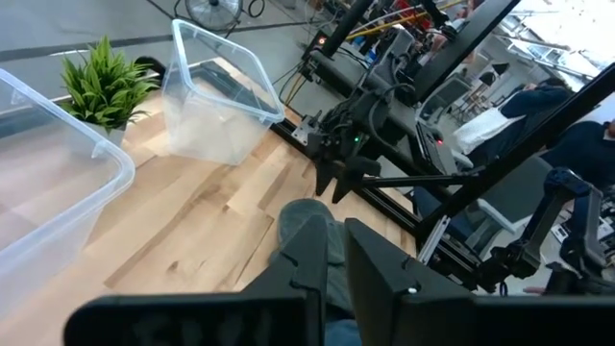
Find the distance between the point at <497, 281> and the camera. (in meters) Close to 0.874 meters.
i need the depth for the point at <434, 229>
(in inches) Close to 32.6 inches.
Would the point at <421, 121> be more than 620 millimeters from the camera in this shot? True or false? true
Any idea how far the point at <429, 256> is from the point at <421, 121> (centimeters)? That's roughly 81.3 centimeters.
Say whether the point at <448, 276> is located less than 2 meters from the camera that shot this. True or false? true
